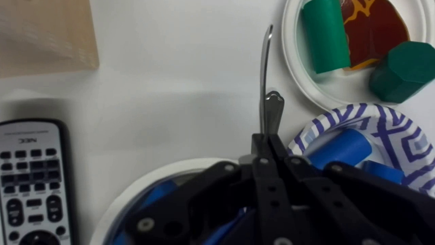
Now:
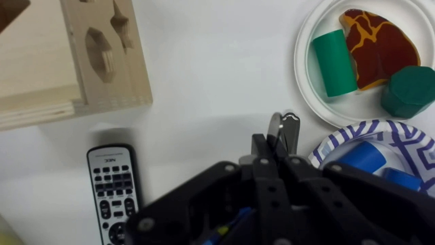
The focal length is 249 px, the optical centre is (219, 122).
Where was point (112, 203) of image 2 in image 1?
[28, 203]
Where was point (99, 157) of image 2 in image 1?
[11, 135]
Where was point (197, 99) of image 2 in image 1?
[160, 67]
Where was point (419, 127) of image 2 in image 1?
[406, 114]
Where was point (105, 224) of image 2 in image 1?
[14, 234]
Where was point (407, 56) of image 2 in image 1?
[398, 35]
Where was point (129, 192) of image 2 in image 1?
[56, 186]
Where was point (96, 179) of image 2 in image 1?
[4, 167]
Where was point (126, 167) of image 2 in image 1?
[53, 151]
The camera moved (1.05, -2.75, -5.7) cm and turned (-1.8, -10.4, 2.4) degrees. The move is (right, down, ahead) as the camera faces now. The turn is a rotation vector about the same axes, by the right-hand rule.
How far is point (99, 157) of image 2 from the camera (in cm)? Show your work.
Match in image 1: (11, 135)
Lens distortion: small
Without the rotation = (11, 135) rotated by (1.8, 10.4, -2.4) degrees = (79, 133)
Parallax in y = 133 − 157 = -24 px
Pixels from centre = 133 − 122 = 11 px
Depth = (focal length × move down − pixels from centre × move ahead) ÷ parallax = (249 × (-2.75) − 11 × (-5.7)) ÷ (-24) = (-684.75 − (-62.7)) ÷ (-24) = -622.05 ÷ (-24) = 25.9 cm
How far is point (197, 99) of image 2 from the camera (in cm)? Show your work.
Match in image 1: (160, 67)
Lens distortion: small
Without the rotation = (160, 67) rotated by (1.8, 10.4, -2.4) degrees = (204, 62)
Parallax in y = 62 − 99 = -37 px
Pixels from centre = 62 − 122 = -60 px
Depth = (focal length × move down − pixels from centre × move ahead) ÷ parallax = (249 × (-2.75) − (-60) × (-5.7)) ÷ (-37) = (-684.75 − 342) ÷ (-37) = -1026.75 ÷ (-37) = 27.8 cm
